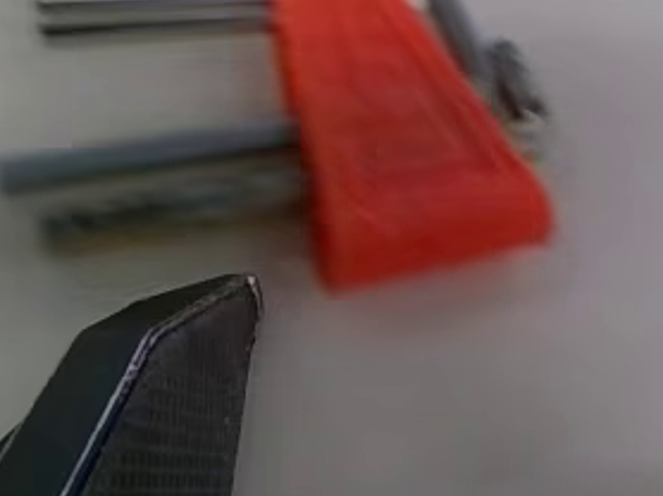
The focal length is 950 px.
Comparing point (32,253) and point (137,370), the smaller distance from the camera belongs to point (137,370).
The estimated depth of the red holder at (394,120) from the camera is 12.0 cm.
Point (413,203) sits 11.4 cm from the camera.
